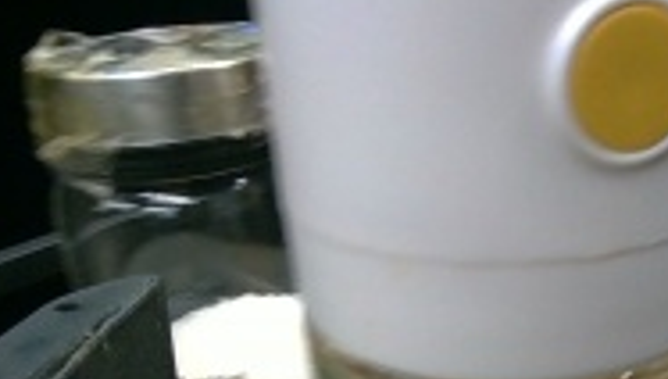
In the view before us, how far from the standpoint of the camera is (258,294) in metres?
0.20

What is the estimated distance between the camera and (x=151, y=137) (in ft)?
0.60

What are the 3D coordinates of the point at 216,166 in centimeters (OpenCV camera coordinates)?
(-2.6, -0.5, 18.7)

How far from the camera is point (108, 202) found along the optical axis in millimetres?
190

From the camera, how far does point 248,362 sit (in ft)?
0.67

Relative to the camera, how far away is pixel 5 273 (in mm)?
312

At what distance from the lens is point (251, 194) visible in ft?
0.63

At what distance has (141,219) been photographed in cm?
19.1

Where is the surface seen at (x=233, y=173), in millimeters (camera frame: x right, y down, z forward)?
(-22, -3, 189)

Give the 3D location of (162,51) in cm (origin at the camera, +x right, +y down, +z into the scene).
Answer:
(-3.9, -3.2, 19.7)

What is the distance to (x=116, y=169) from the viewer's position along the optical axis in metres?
0.19

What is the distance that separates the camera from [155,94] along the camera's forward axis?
18.0 cm
